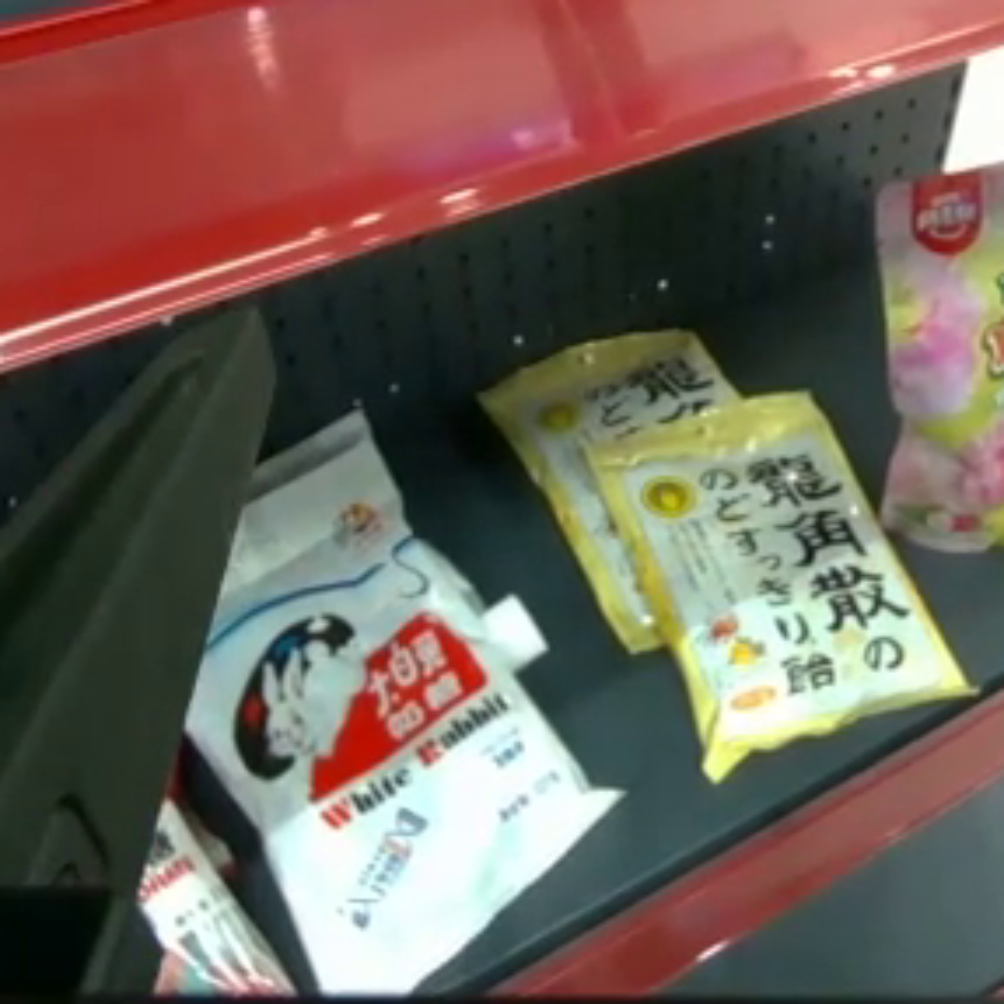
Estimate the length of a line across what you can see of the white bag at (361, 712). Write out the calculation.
Real span ≈ 12.0 cm
Endpoints: (230, 789), (490, 638)
Span in pixels = √((490 − 230)² + (789 − 638)²) = 301 px
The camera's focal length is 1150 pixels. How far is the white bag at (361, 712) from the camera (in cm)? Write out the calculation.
Depth = focal length × real span ÷ span in pixels = 1150 × 12.0 ÷ 301 = 45.8 cm
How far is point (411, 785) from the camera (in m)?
0.469
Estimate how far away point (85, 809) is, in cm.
8.3
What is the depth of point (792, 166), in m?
0.677
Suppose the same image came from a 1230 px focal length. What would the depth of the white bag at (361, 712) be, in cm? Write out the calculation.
Depth = focal length × real span ÷ span in pixels = 1230 × 12.0 ÷ 301 = 49.0 cm
